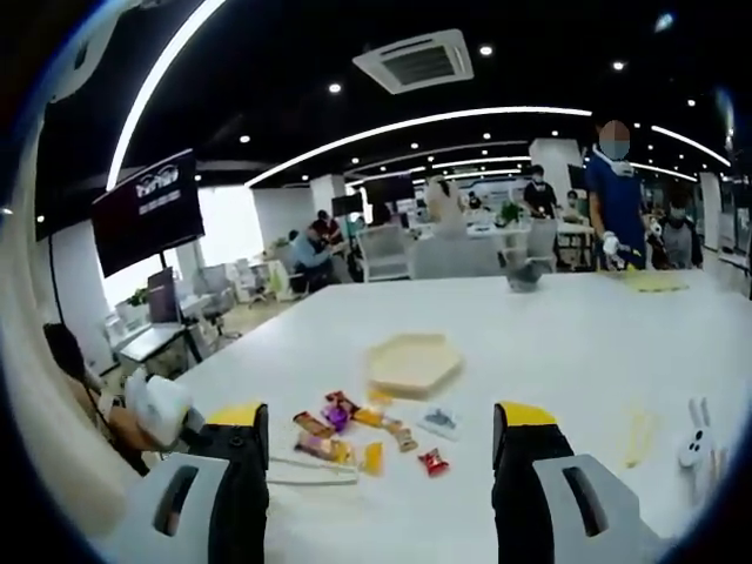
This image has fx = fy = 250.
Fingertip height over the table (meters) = 0.23
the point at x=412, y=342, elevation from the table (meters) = 0.02
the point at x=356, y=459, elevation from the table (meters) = 0.02
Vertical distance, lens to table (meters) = 0.32
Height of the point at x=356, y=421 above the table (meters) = 0.00
